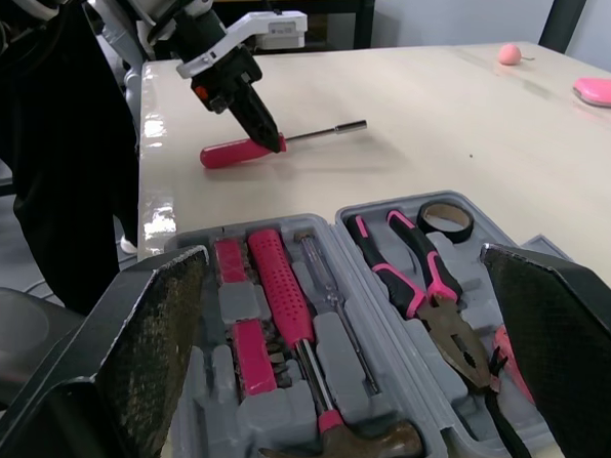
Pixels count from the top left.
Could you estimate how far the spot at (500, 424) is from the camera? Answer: 7.5 inches.
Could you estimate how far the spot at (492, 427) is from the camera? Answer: 7.7 inches.
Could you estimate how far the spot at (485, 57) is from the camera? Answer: 29.1 inches.
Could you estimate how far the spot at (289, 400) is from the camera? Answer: 8.0 inches.
